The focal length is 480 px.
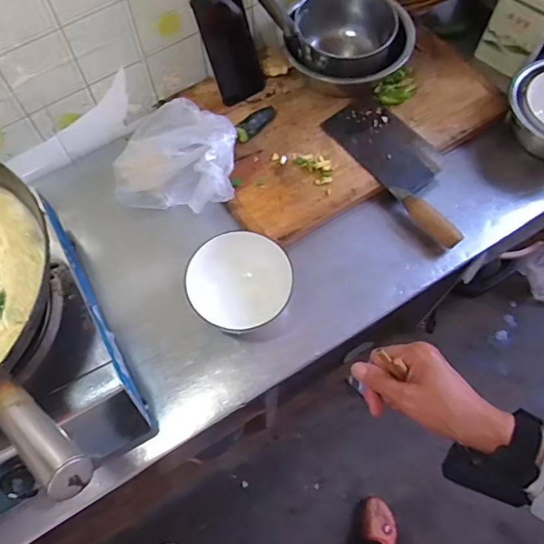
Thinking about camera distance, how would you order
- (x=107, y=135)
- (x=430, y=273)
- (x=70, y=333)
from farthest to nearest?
(x=107, y=135), (x=430, y=273), (x=70, y=333)

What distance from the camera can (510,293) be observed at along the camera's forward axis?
149.2 centimetres

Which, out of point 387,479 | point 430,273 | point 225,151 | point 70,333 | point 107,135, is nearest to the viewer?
point 70,333

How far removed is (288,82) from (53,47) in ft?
1.22

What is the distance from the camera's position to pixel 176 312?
2.188 feet

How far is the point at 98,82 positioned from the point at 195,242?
11.08 inches

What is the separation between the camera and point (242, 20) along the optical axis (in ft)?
2.42

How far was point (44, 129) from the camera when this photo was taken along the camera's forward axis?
28.61 inches

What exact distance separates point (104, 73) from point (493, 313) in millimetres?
1278

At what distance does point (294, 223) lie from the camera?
2.336 ft

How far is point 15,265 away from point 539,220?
1074 mm

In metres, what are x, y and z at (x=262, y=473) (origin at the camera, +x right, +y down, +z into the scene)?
(-0.025, 0.532, 1.260)

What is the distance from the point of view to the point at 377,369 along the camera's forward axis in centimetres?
46.1

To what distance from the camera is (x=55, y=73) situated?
667 mm

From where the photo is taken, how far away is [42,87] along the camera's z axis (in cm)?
67.1

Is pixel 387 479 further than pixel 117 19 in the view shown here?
Yes

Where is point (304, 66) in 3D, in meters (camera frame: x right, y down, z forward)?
(0.050, -0.326, 0.772)

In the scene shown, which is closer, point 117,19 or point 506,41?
point 117,19

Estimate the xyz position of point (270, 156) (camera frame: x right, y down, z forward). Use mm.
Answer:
(-4, -181, 759)

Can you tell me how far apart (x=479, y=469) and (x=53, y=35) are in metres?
0.71

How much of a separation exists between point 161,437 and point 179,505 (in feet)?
2.34

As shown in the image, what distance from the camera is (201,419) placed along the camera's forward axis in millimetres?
620

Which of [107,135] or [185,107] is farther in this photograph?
[107,135]
